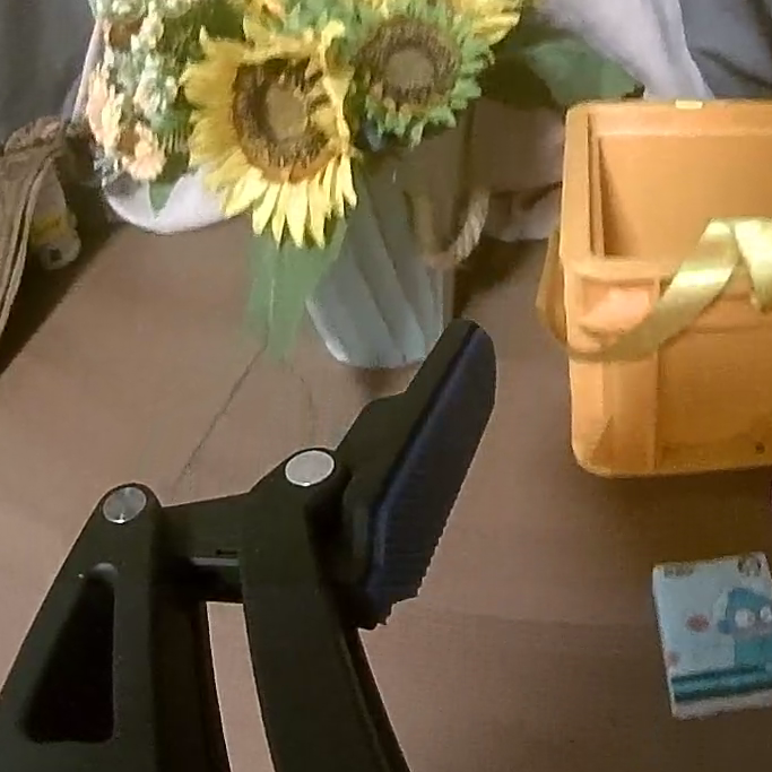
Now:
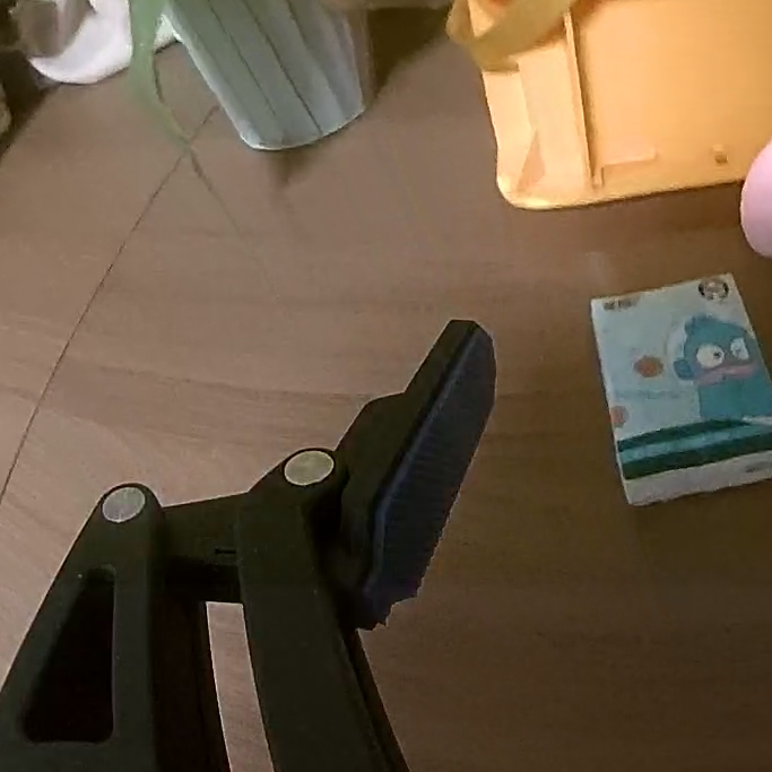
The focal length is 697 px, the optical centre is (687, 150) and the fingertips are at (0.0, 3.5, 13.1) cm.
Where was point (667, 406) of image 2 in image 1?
[710, 654]
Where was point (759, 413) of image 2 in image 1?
out of view
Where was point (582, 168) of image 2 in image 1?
[648, 450]
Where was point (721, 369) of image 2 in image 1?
[752, 629]
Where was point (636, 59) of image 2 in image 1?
[704, 371]
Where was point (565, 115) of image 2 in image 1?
[639, 409]
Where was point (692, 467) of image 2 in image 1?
[725, 697]
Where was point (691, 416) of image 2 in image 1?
[727, 662]
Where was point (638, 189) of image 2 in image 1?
[691, 468]
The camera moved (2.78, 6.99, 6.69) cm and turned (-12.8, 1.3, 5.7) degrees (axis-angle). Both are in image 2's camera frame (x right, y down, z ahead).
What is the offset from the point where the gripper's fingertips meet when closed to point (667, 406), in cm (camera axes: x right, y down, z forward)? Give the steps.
In image 1: (710, 654)
Lens distortion: too large to triangulate
Estimated depth ≈ 20.2 cm
Right of the camera ≈ -0.6 cm
Down from the camera ≈ 7.8 cm
Offset = (right, down, depth) - fingertips = (-0.6, 7.8, 20.2) - (0.0, 3.5, 13.1) = (-0.6, 4.3, 7.1) cm
Is that point where the fingertips would close? no
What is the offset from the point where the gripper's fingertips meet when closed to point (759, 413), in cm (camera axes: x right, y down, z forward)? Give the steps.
In image 1: out of view, so can't triangulate
Estimated depth ≈ 20.0 cm
Right of the camera ≈ 2.2 cm
Down from the camera ≈ 8.0 cm
Offset = (right, down, depth) - fingertips = (2.2, 8.0, 20.0) - (0.0, 3.5, 13.1) = (2.2, 4.5, 6.9) cm
Is that point where the fingertips would close? no
